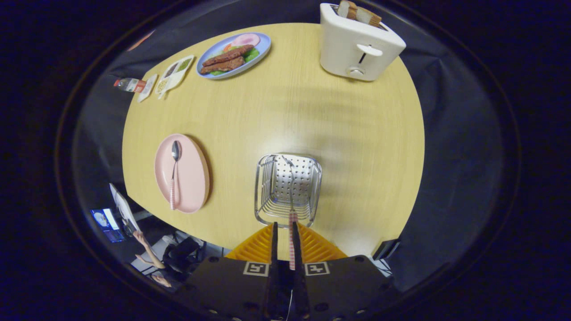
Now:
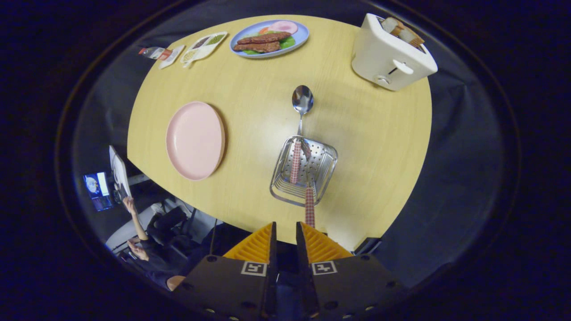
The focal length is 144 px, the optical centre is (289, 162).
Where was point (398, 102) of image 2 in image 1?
[380, 94]
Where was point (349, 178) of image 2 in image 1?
[348, 186]
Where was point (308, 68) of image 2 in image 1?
[277, 77]
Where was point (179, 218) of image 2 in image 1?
[192, 247]
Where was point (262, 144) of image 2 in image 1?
[247, 167]
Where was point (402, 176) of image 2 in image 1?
[405, 172]
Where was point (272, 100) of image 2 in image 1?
[247, 119]
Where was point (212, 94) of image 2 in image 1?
[189, 124]
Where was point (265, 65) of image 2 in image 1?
[233, 84]
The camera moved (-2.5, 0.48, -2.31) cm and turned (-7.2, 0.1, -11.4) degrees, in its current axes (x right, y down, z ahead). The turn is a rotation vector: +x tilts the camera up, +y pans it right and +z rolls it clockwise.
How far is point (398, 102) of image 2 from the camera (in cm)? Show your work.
In image 1: (380, 94)
Lens distortion: too large to triangulate
Depth by eye ≈ 23.9 cm
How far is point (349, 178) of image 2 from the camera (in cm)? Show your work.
In image 1: (348, 186)
Lens distortion: small
Corrected for the turn = (348, 186) rotated by (7.2, -0.1, 11.4) degrees = (343, 179)
Parallax in x = 343 − 349 = -6 px, too small to triangulate
Depth by eye ≈ 29.5 cm
